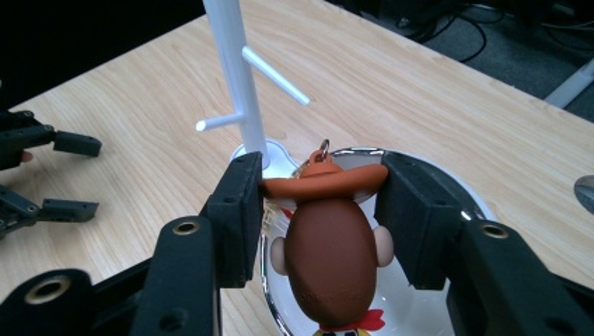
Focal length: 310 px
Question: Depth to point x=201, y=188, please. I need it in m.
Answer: approx. 0.301 m

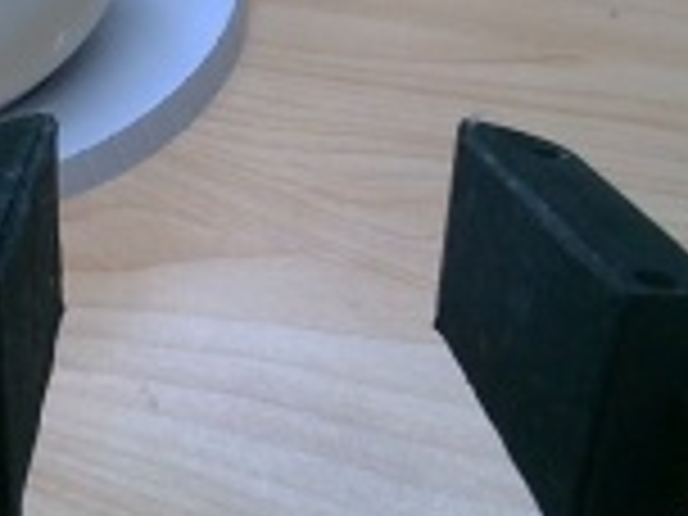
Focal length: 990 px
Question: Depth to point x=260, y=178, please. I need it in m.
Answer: approx. 0.283 m

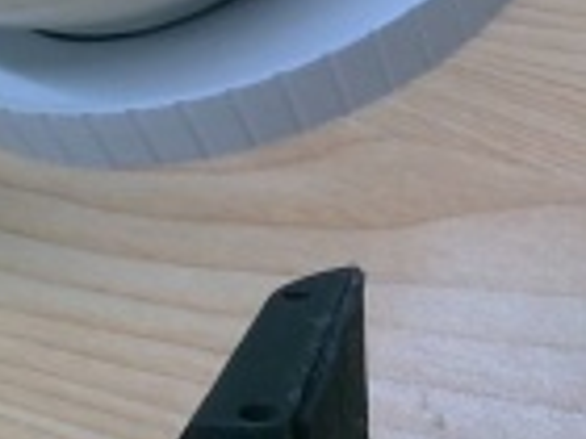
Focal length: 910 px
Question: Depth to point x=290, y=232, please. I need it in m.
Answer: approx. 0.177 m

